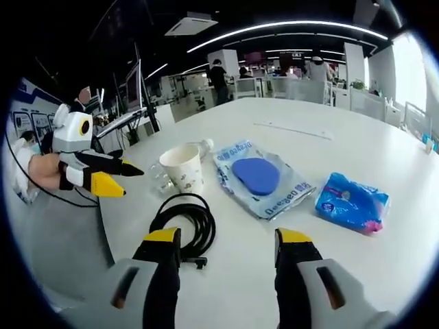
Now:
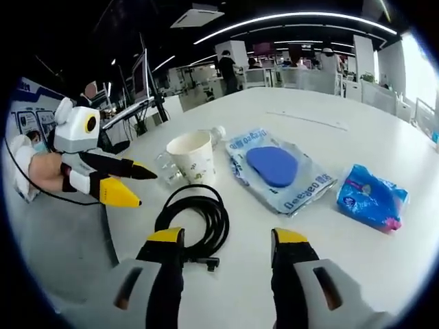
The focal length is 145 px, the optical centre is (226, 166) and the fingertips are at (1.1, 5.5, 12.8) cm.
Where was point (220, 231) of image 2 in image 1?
[207, 234]
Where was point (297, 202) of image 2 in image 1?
[276, 208]
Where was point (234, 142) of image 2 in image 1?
[221, 154]
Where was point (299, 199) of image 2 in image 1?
[278, 205]
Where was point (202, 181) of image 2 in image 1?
[191, 191]
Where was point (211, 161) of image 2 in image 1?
[200, 172]
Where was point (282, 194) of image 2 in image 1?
[264, 201]
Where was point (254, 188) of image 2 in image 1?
[238, 196]
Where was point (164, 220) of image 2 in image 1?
[157, 225]
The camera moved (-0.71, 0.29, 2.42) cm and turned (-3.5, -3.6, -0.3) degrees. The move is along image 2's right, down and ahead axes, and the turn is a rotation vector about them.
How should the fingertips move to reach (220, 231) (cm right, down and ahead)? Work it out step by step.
In image 1: (207, 234)
Lens distortion: small
With the camera's turn undone = (207, 234) rotated by (3.5, 3.6, 0.3) degrees = (216, 223)
Disparity in y = 223 − 231 = -8 px, too small to triangulate
Depth by eye ≈ 15.5 cm
Right of the camera ≈ -0.7 cm
Down from the camera ≈ 7.5 cm
Offset = (right, down, depth) − fingertips = (-0.7, 7.5, 15.5) − (1.1, 5.5, 12.8) = (-1.8, 2.0, 2.7) cm
Would closing now pinch that exact spot? no
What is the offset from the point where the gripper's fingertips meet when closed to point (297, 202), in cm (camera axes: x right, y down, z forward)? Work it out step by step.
In image 1: (276, 208)
Lens distortion: too large to triangulate
Depth by eye ≈ 16.1 cm
Right of the camera ≈ 8.9 cm
Down from the camera ≈ 4.4 cm
Offset = (right, down, depth) − fingertips = (8.9, 4.4, 16.1) − (1.1, 5.5, 12.8) = (7.8, -1.1, 3.3) cm
Would closing now pinch that exact spot? no
